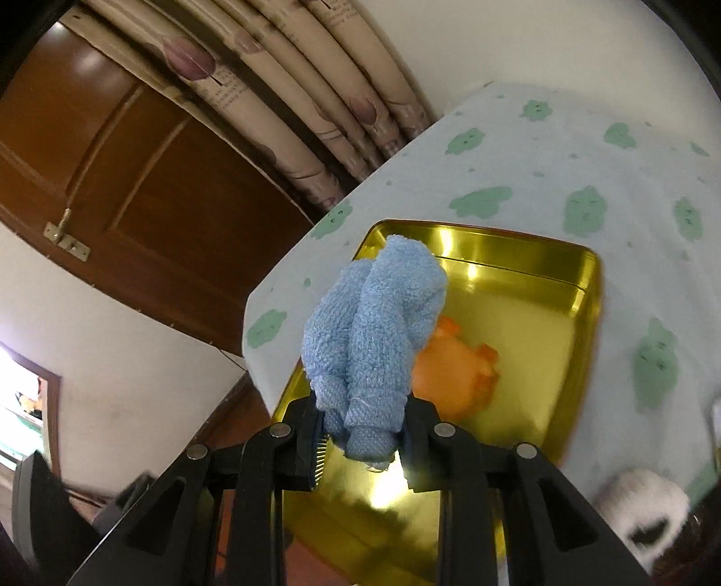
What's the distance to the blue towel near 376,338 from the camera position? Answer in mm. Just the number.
90
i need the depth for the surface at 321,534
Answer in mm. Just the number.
160
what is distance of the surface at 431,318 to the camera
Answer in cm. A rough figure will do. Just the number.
11
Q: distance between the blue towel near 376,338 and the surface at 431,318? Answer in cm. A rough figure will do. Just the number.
3
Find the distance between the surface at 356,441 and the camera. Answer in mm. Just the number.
83
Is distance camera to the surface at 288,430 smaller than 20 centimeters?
Yep.
